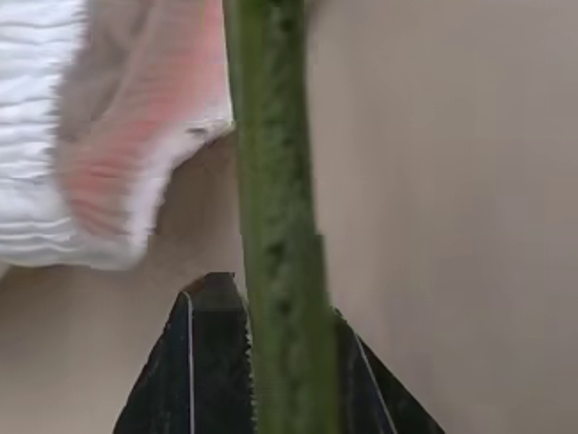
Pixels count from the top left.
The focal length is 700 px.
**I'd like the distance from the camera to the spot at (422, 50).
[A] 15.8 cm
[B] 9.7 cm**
[A] 15.8 cm

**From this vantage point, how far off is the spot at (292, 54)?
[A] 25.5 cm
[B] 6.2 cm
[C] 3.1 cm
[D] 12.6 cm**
[B] 6.2 cm

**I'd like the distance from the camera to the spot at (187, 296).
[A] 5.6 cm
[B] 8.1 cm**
[B] 8.1 cm

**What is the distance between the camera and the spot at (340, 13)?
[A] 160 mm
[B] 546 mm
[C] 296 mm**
[A] 160 mm

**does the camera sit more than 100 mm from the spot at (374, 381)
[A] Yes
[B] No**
[B] No

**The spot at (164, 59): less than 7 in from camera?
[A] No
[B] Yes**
[B] Yes

